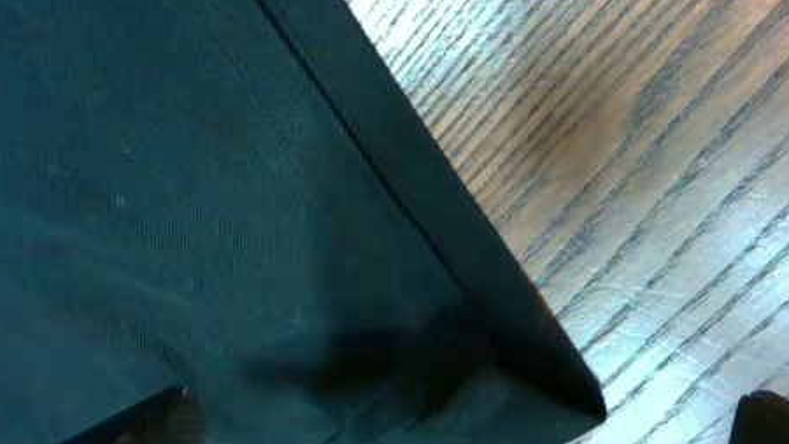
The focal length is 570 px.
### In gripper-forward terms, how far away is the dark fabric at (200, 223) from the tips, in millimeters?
about 64 millimeters

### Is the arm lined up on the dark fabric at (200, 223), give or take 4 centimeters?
no

